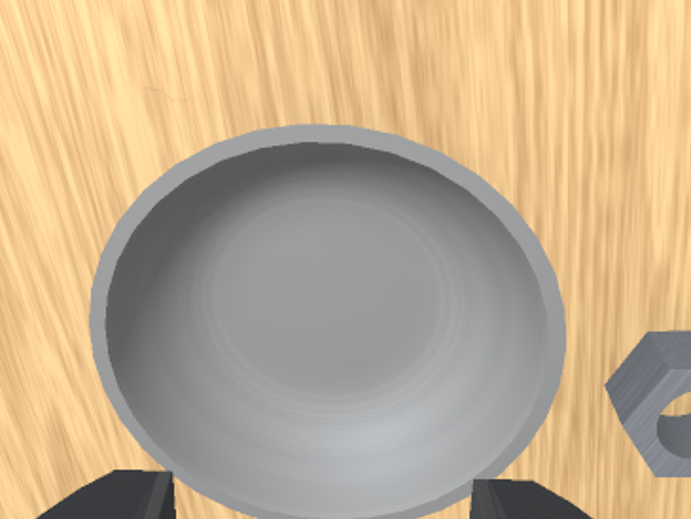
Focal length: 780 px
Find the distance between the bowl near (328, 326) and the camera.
That's 15.9 centimetres.
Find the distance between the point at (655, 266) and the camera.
That's 15.5 centimetres.
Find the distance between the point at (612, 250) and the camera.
That's 15.4 centimetres.
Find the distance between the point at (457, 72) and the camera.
That's 13.9 centimetres.
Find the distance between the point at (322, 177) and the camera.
That's 14.2 centimetres.
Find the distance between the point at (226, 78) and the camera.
That's 14.1 centimetres.
